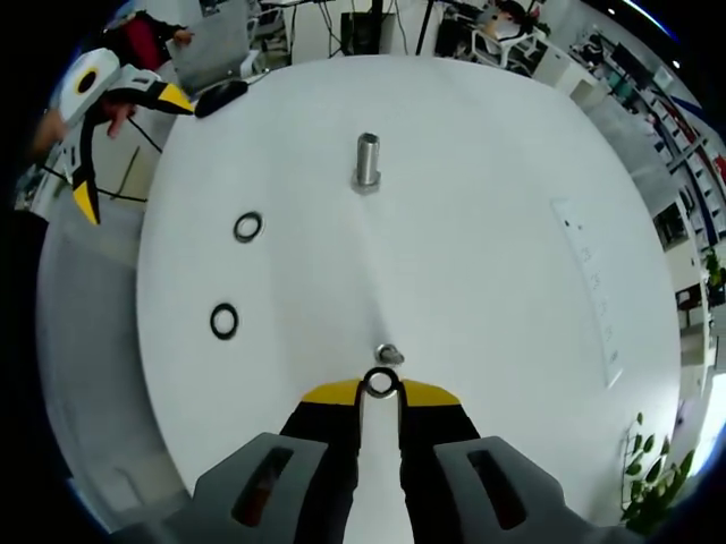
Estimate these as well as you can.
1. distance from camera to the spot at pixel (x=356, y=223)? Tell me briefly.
22.7 cm from the camera.
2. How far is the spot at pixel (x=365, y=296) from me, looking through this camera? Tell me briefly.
Around 20.8 cm.
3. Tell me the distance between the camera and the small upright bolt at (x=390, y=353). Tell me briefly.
It's about 18.8 cm away.
